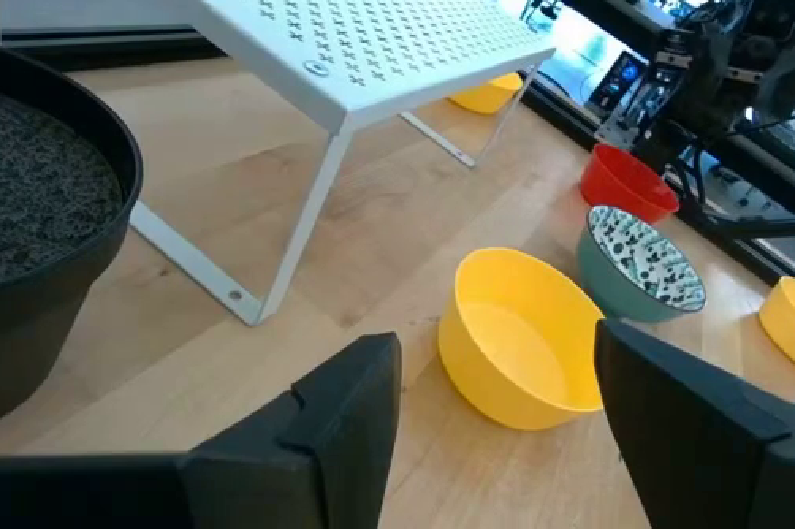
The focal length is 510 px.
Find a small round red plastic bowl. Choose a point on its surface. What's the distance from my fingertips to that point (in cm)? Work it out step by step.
Where the fingertips would meet: pixel (493, 339), depth ≈ 11.0 cm
Small round red plastic bowl: pixel (626, 195), depth ≈ 55.8 cm
Ahead = object depth − fingertip depth = 55.8 − 11.0 = 44.8 cm
Right of the fingertips ≈ 18.6 cm
Down from the fingertips ≈ -7.8 cm
Total distance = √(ahead² + right² + down²) = √(44.8² + 18.6² + (-7.8)²) = 49.1 cm
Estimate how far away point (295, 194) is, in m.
0.36
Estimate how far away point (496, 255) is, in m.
0.34
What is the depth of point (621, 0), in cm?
107.4
